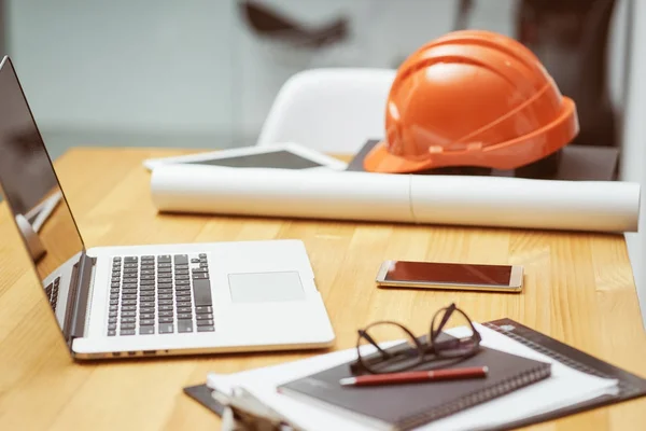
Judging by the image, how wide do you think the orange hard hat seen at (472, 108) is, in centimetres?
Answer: 22.9 centimetres.
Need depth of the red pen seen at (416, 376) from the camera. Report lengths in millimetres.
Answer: 1338 millimetres.
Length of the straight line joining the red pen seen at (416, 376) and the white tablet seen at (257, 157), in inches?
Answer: 30.2 inches.
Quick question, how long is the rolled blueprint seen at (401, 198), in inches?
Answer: 22.8 inches.
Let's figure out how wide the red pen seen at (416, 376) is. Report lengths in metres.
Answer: 0.010 metres.
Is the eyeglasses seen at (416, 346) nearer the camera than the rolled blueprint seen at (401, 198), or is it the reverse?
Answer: The eyeglasses.
